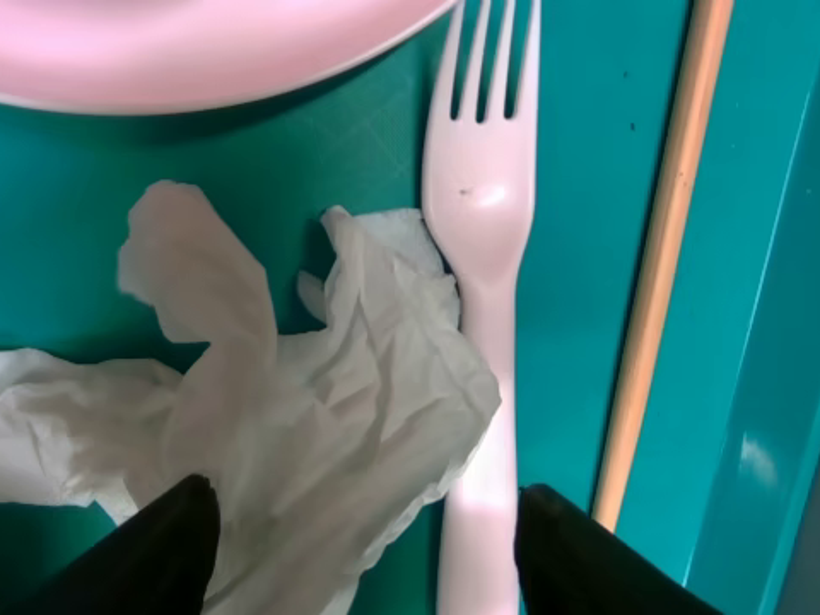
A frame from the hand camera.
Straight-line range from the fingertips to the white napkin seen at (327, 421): 0.6 in.
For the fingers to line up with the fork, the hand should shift 0.9 in right.
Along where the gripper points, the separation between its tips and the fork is 1.9 in.
